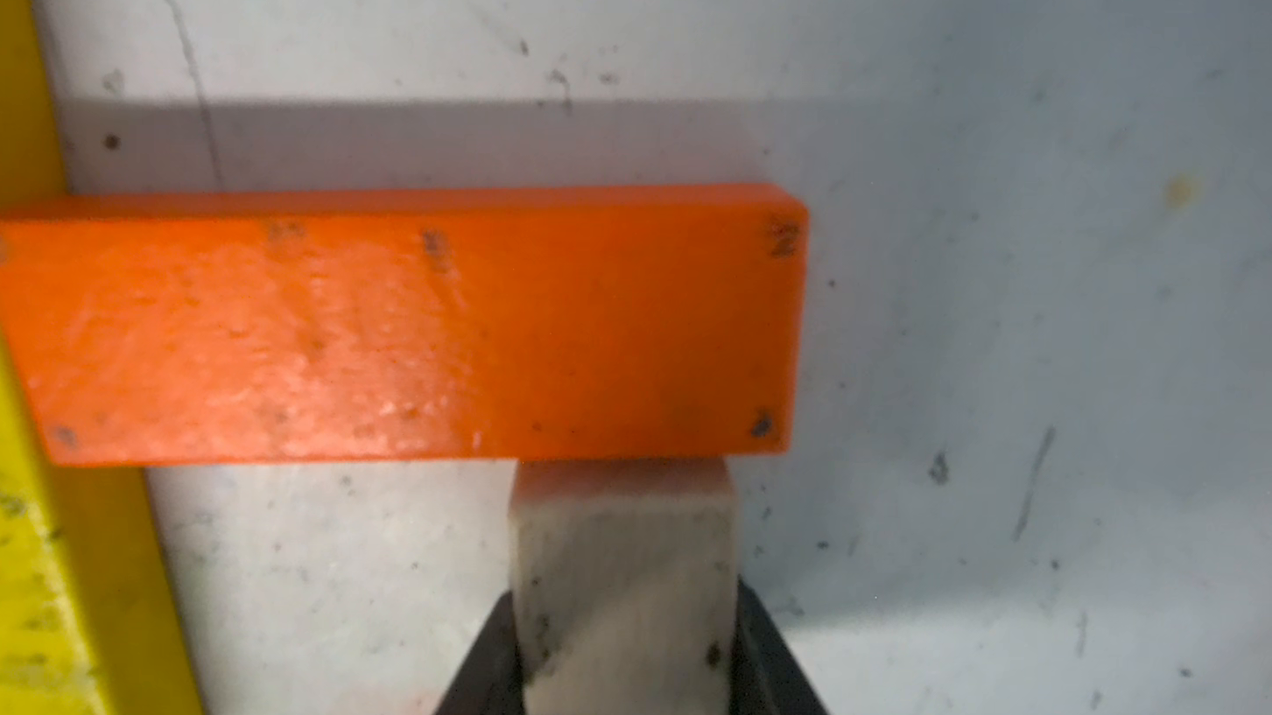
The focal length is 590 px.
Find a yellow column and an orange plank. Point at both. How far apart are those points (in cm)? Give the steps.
Yellow column: at (0, 555), depth: about 7.4 cm
Orange plank: at (478, 321), depth: about 6.5 cm
Offset across the image: about 6.9 cm
Depth offset = 7.4 - 6.5 = 0.9 cm
Straight-line distance = sqrt(offset across the image^2 + depth offset^2) = sqrt(6.9^2 + 0.9^2) = 7.0 cm
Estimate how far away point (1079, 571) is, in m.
0.09
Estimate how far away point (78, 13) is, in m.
0.07
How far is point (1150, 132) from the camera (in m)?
0.07
